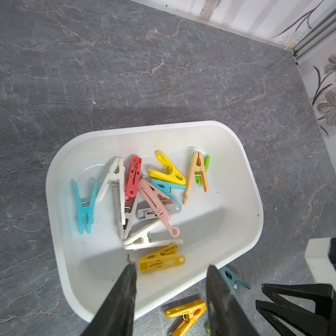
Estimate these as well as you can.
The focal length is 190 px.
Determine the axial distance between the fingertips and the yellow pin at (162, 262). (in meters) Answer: 0.089 meters.
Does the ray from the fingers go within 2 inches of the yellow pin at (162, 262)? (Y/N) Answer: N.
